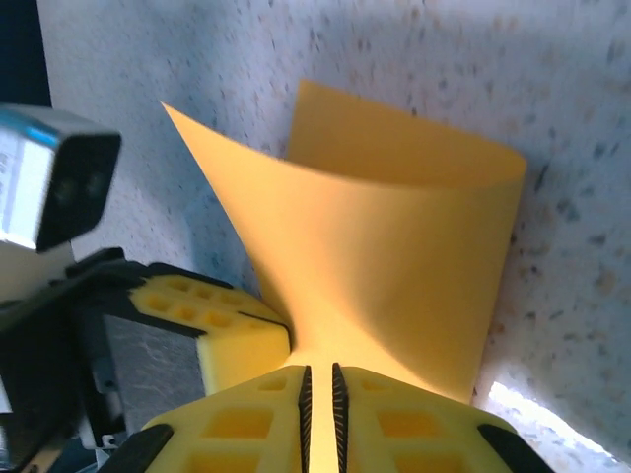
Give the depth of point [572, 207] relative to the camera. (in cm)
7.8
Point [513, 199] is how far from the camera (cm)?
8.4
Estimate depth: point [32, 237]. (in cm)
11.8
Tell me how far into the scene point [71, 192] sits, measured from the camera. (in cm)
12.8
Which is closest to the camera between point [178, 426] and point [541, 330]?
point [178, 426]
